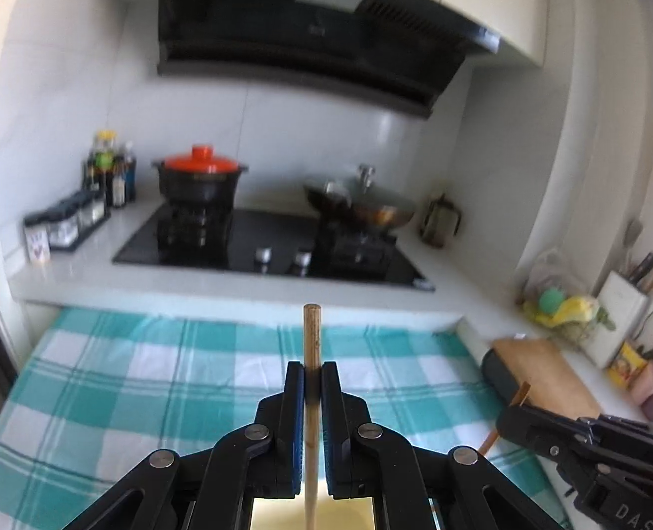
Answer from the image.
straight-line distance the point at <84, 397> to the checked table at <122, 401>: 64 millimeters.
range offset the point at <547, 397> behind the checked table at <122, 401>: 84 millimeters.
the point at <94, 320> distance to camera: 436 millimeters.
extra camera distance the point at <387, 170> compared to the point at <401, 326>: 436 millimeters.
the point at <69, 250> z distance from camera: 519 millimeters.
the point at <84, 397> distance to camera: 306 millimeters.
the point at <356, 142> camera distance: 998 millimeters.
